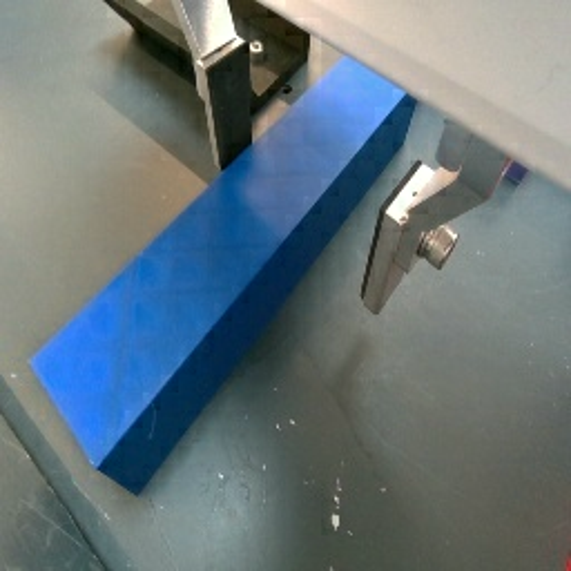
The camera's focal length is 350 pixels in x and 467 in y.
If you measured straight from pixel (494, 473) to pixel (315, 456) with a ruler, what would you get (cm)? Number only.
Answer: 6.9
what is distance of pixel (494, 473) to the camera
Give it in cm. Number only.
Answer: 13.3
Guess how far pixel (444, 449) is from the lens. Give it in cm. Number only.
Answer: 13.7
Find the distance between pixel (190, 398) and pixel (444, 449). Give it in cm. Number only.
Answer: 10.0
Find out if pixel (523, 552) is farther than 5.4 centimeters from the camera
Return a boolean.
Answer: True
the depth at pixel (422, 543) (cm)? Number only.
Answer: 12.3
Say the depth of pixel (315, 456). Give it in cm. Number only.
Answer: 13.4
